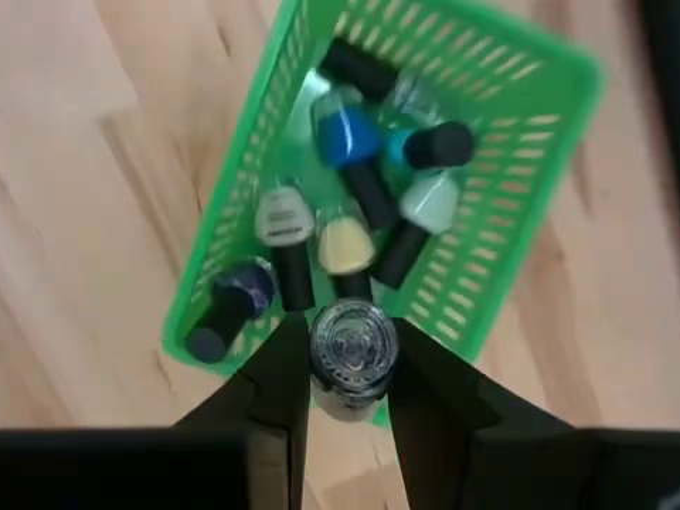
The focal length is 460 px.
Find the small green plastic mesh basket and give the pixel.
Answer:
(530, 213)

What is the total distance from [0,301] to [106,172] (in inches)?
3.09

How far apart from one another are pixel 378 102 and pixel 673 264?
0.18 metres

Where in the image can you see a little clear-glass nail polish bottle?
[350, 347]

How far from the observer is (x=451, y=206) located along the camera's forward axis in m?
0.21

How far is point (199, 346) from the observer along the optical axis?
0.16 m

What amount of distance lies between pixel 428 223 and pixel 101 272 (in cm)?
15.2

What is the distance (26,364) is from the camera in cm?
20.6

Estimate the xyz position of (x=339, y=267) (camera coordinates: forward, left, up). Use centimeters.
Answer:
(20.1, 0.1, -0.5)

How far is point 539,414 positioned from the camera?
65 millimetres

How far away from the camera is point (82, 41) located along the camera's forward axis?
187 millimetres

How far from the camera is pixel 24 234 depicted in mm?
196

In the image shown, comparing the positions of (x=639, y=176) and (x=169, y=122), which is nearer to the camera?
(x=169, y=122)

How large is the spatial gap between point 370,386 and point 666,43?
230mm

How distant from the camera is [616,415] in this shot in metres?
0.27

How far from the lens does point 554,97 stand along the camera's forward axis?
0.18 m

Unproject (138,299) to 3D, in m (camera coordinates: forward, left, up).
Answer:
(0.210, 0.096, -0.021)

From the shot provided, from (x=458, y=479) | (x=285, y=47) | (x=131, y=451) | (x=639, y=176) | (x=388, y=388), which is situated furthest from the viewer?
(x=639, y=176)

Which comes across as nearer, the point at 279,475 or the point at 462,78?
the point at 279,475
